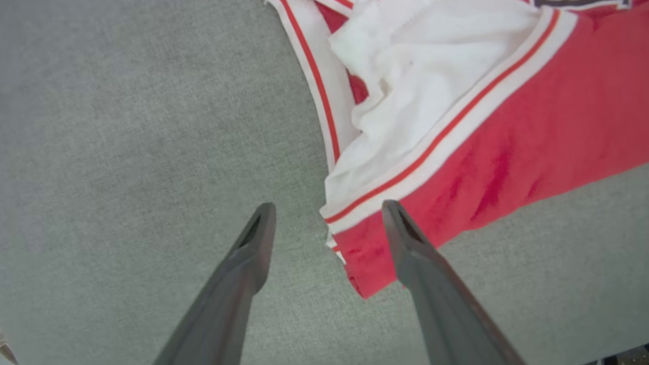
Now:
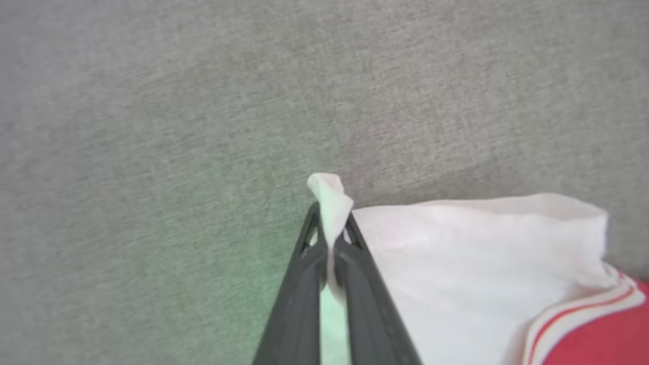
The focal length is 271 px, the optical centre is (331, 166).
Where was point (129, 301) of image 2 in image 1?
[204, 14]
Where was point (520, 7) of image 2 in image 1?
out of view
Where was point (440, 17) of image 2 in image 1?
out of view
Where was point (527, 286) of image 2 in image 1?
out of view
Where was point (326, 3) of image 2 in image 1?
out of view
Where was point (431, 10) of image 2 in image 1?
out of view
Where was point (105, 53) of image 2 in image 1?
out of view
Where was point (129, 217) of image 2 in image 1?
out of view
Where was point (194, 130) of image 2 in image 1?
out of view
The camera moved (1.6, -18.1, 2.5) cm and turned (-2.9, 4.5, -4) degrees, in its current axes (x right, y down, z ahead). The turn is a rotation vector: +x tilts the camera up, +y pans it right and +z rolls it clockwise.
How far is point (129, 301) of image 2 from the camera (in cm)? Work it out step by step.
Same point in image 1: (204, 14)
Lens distortion: too large to triangulate
Estimated depth ≈ 13.4 cm
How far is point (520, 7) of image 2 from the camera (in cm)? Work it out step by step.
Same point in image 1: out of view, so can't triangulate
Estimated depth ≈ 12.8 cm
